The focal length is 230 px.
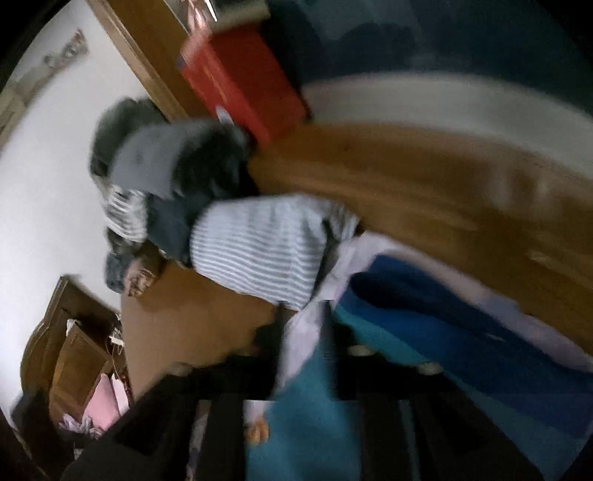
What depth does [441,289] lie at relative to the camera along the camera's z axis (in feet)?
0.498

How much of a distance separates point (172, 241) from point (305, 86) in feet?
0.987

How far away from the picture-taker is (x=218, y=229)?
26.3 cm

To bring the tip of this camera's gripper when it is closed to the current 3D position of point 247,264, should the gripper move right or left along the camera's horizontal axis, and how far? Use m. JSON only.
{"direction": "left", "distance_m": 0.057}

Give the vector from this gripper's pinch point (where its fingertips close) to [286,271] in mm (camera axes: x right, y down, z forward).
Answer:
(-14, -17, 82)

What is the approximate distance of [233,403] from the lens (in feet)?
0.190

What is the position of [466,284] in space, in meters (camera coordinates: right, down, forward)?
(0.135, 0.028, 0.146)

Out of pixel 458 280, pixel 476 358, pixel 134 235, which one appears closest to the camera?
pixel 476 358

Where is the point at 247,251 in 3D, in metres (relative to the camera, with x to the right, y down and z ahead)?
(-0.057, 0.001, 0.236)

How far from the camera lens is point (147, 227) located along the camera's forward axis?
283 millimetres

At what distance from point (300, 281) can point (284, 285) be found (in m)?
0.016

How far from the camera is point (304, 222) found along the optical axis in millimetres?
206

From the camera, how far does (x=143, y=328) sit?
1.016 feet

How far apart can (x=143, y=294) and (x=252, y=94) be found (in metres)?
0.410

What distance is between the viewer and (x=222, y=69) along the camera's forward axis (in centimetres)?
21.1

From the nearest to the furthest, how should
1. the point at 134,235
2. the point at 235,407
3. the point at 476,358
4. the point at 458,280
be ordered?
the point at 235,407
the point at 476,358
the point at 458,280
the point at 134,235

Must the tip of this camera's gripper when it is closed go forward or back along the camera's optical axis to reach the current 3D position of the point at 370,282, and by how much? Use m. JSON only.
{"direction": "forward", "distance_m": 0.042}

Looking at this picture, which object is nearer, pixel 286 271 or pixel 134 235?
pixel 286 271

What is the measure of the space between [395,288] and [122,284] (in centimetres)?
49.0

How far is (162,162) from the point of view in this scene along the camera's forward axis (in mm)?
241

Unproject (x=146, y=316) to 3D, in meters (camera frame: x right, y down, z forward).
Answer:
(-0.277, 0.120, 0.326)

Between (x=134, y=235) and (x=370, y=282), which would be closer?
(x=370, y=282)

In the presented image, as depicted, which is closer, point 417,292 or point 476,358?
point 476,358

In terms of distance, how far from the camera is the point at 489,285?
0.135 m

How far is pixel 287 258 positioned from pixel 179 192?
0.571ft

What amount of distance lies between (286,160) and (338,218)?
0.358 feet

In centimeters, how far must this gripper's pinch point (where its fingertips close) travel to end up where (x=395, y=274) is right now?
9.0
